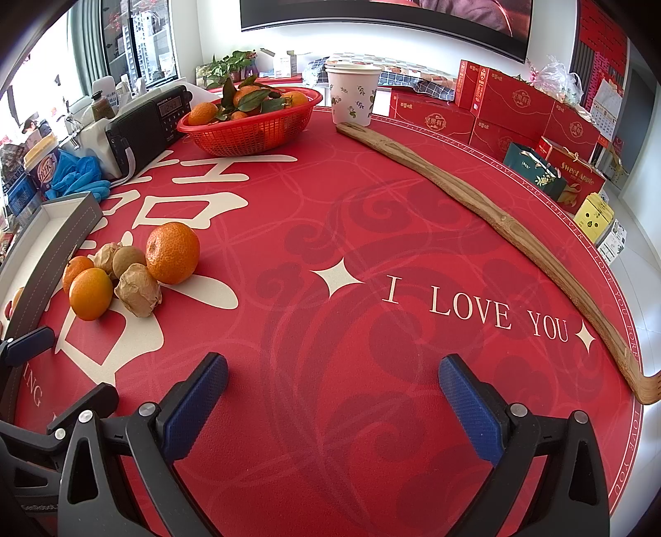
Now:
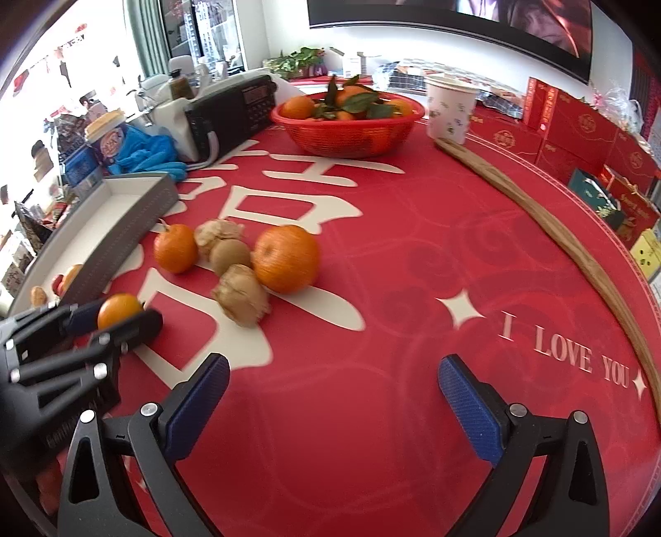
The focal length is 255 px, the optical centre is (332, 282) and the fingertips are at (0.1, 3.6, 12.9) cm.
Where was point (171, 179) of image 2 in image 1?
[94, 198]
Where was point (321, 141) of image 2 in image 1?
[219, 142]
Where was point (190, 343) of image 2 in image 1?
[106, 339]
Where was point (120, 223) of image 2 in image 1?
[52, 245]
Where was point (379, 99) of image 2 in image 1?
[276, 94]
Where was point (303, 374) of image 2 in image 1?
[187, 353]
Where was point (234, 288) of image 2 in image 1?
[128, 283]
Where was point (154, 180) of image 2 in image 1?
[78, 201]
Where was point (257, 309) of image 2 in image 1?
[150, 300]
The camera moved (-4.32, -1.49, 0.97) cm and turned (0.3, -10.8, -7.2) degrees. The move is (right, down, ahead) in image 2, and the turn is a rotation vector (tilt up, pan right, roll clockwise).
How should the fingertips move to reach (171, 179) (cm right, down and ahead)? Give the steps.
In image 1: (94, 198)
Lens distortion: too large to triangulate
Depth by eye ≈ 20.8 cm
Right of the camera ≈ -16.6 cm
Down from the camera ≈ -10.6 cm
Offset = (right, down, depth) − fingertips = (-16.6, -10.6, 20.8) − (0.1, 3.6, 12.9) = (-16.7, -14.2, 7.9) cm
Between the fingers? no
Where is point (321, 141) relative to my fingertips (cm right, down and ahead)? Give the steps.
In image 1: (219, 142)
Lens distortion: too large to triangulate
Depth by eye ≈ 21.4 cm
Right of the camera ≈ -1.1 cm
Down from the camera ≈ -13.3 cm
Offset = (right, down, depth) − fingertips = (-1.1, -13.3, 21.4) − (0.1, 3.6, 12.9) = (-1.2, -16.9, 8.5) cm
Between the fingers? no
